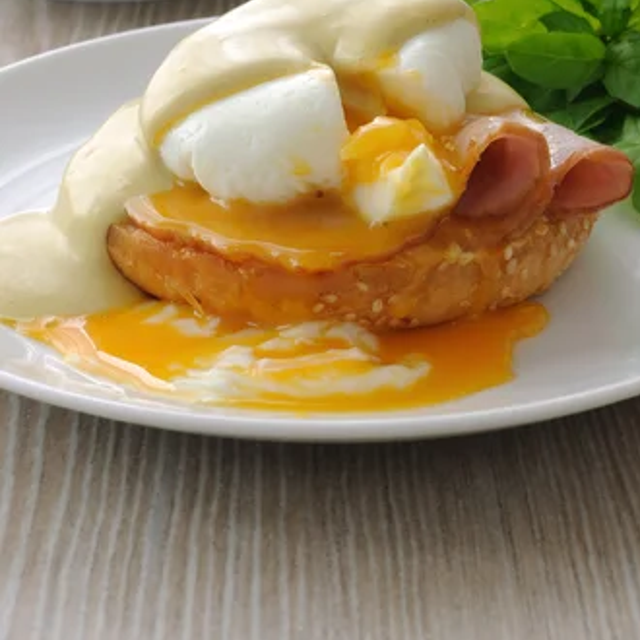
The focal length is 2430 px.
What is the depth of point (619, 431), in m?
0.494
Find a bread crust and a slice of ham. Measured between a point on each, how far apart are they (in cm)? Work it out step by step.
Bread crust: pixel (363, 286), depth ~ 49.5 cm
Slice of ham: pixel (536, 167), depth ~ 50.9 cm
Gap in the image plane ~ 4.3 cm
Depth gap = 50.9 - 49.5 = 1.4 cm
Straight-line distance = sqrt(gap in the image plane**2 + depth gap**2) = sqrt(4.3**2 + 1.4**2) = 4.5 cm
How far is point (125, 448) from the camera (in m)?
0.485
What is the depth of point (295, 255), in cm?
49.1
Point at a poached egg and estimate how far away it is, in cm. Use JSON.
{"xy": [324, 144], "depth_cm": 49.7}
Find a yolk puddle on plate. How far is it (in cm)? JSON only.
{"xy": [289, 357], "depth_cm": 49.0}
